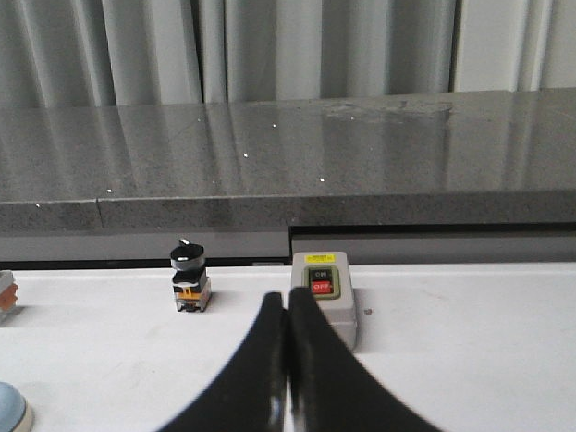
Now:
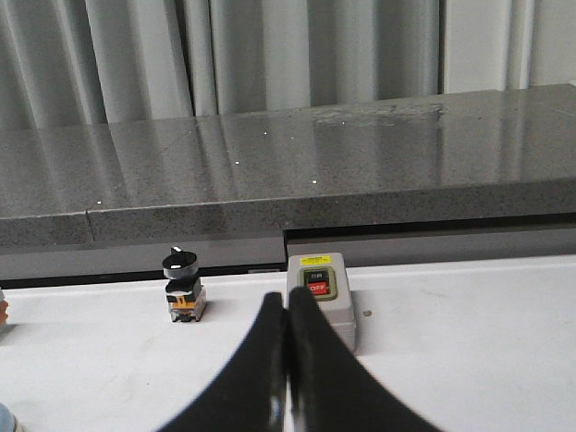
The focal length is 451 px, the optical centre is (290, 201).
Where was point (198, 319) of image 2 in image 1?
[203, 309]
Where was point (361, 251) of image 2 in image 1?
[364, 249]
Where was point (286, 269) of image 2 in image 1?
[290, 264]
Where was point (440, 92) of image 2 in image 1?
[451, 89]
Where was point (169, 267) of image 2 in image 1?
[177, 259]
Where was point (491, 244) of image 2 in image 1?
[493, 249]
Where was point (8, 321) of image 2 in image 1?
[17, 303]
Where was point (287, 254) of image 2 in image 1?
[291, 250]
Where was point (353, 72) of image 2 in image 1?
[364, 66]
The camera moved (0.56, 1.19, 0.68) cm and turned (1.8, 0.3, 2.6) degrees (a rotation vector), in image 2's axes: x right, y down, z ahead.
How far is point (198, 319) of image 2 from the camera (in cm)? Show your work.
Same point in image 1: (203, 309)
Lens distortion: small
Corrected for the turn = (203, 309) rotated by (-1.8, -0.3, -2.6) degrees = (205, 328)
Shift in y = 328 - 319 = 9 px, too small to triangulate
Depth ~ 45.7 cm
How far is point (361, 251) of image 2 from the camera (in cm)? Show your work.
Same point in image 1: (364, 249)
Lens distortion: small
Corrected for the turn = (364, 249) rotated by (-1.8, -0.3, -2.6) degrees = (364, 260)
Shift in y = 260 - 251 = 9 px, too small to triangulate
Depth ~ 51.8 cm
